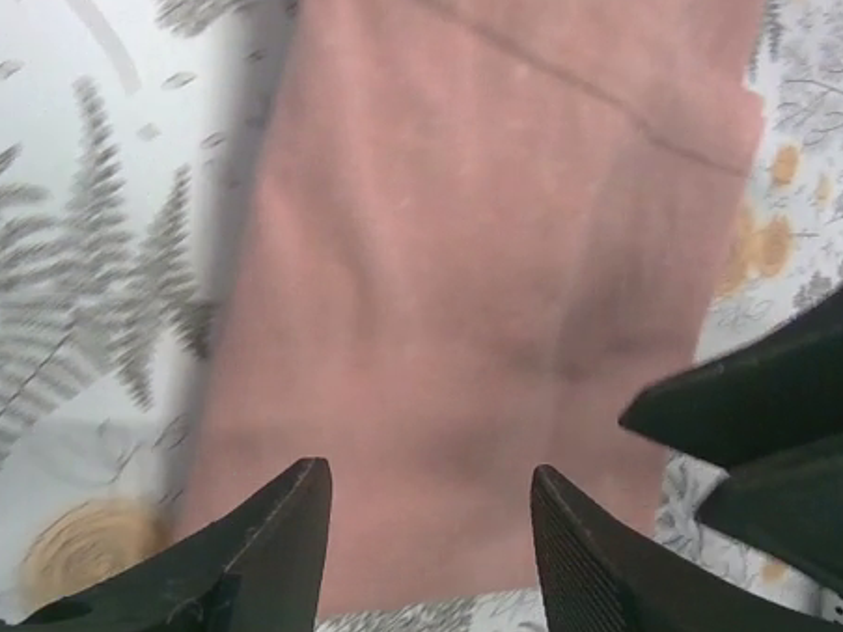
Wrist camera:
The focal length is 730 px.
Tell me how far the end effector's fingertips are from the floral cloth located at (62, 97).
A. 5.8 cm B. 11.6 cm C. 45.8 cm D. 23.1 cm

B

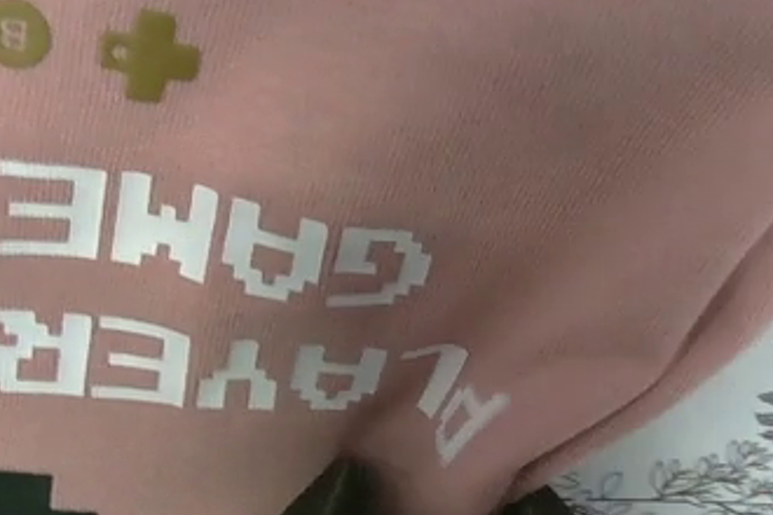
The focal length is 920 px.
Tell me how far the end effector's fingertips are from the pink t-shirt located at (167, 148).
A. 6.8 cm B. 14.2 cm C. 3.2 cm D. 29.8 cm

A

